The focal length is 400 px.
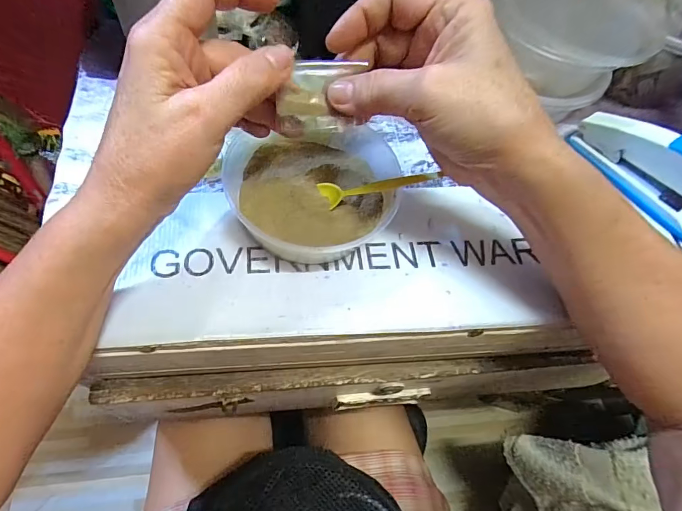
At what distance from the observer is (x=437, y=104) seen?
196mm

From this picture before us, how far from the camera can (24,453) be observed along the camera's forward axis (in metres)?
0.202

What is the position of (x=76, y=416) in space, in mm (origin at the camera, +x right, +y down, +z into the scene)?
(-561, 342, 794)

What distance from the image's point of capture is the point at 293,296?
0.257 metres

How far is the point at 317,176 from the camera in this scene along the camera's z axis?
28.6 centimetres

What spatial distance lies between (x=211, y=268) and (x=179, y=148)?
4.03 inches

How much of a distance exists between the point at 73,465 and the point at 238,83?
0.940 metres

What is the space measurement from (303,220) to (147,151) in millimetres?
118

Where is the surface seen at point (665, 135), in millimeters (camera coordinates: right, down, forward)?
(233, -88, 320)

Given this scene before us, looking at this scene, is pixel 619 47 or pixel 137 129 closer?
pixel 137 129

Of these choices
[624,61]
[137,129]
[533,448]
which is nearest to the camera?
[137,129]

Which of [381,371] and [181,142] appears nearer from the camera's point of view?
[181,142]

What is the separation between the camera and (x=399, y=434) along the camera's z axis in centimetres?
51.9

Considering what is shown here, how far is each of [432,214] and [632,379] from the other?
154 mm

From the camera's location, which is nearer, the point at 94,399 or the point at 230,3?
the point at 230,3

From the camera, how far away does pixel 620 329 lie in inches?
9.53

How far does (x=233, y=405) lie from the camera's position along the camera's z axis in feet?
1.030

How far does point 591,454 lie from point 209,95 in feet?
2.219

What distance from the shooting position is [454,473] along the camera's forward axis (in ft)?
3.086

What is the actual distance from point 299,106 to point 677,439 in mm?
291

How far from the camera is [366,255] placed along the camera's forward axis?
281 millimetres

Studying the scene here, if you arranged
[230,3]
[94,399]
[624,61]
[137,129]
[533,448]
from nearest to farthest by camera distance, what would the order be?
[137,129] < [230,3] < [94,399] < [624,61] < [533,448]

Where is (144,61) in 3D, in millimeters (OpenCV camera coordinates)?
(-87, -85, 168)
